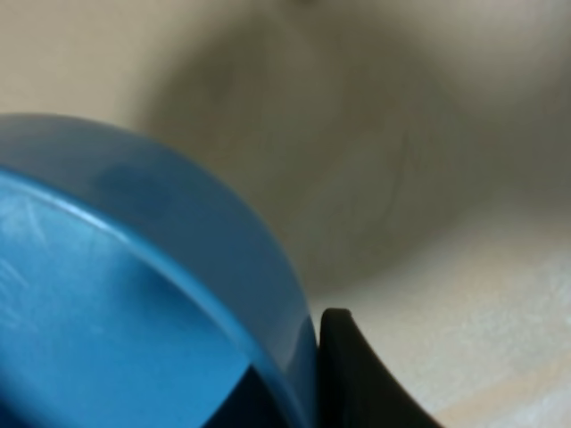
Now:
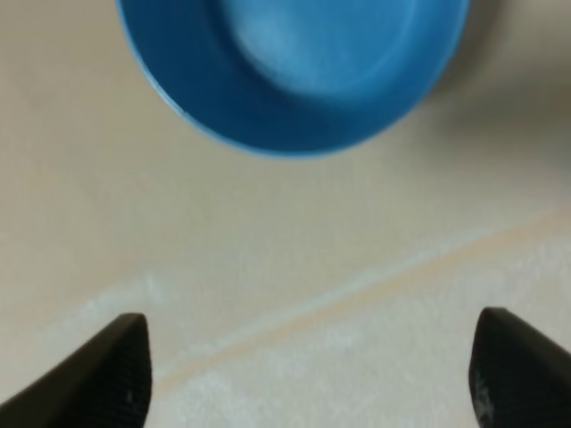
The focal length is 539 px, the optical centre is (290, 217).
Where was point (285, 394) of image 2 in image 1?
out of view
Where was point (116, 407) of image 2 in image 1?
on the gripper
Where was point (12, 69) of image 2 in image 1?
out of view
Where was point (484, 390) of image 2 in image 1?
on the gripper
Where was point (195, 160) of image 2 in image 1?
hidden
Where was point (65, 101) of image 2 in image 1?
out of view
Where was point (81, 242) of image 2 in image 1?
out of view
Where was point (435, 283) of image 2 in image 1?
out of view
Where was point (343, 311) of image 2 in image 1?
out of view
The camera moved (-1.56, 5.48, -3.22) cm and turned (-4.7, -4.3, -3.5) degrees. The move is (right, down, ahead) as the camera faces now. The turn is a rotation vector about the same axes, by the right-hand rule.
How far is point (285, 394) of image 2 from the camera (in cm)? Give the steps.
Same point in image 1: out of view, so can't triangulate
Estimated depth ≈ 27.0 cm
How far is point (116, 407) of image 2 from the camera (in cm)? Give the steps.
Same point in image 1: it moves with the camera, so can't triangulate
Estimated depth ≈ 10.6 cm
